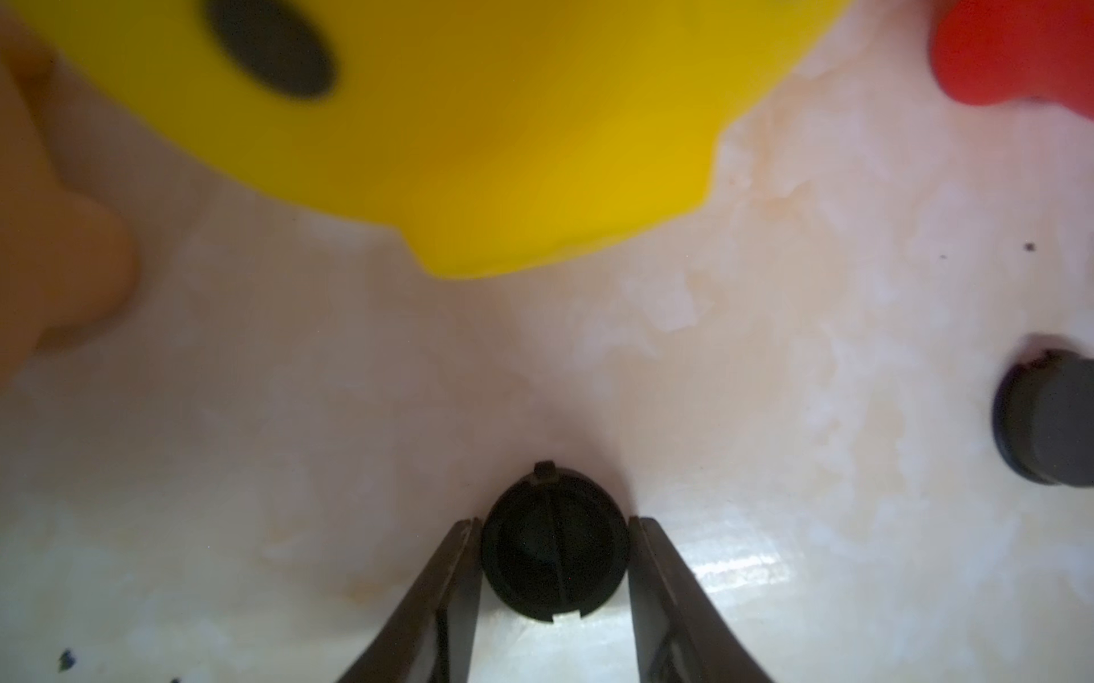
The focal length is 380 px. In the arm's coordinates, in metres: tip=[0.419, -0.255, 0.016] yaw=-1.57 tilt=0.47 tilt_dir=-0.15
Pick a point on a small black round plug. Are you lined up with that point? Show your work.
Small black round plug: pixel (554, 556)
Going straight down, the gripper lands at: (550, 543)
Error right in the image ≈ 0.001 m
Error up in the image ≈ -0.001 m
Image right, in the arm's axes = (cos(yaw), sin(yaw)) = (cos(-1.57), sin(-1.57)) = (0.001, -1.000)
Image up, in the arm's axes = (-sin(yaw), cos(yaw)) = (1.000, 0.001)
Move = error right · image right + error up · image up = 0.001 · (0.001, -1.000) + (-0.001) · (1.000, 0.001) = (-0.001, -0.001) m
Goal = tip + move = (0.419, -0.255) + (-0.001, -0.001) = (0.418, -0.256) m
Length of the move = √((-0.001)² + (-0.001)²) = 0.001 m
Lined up (within 0.02 m)? 0.001 < 0.02, so yes
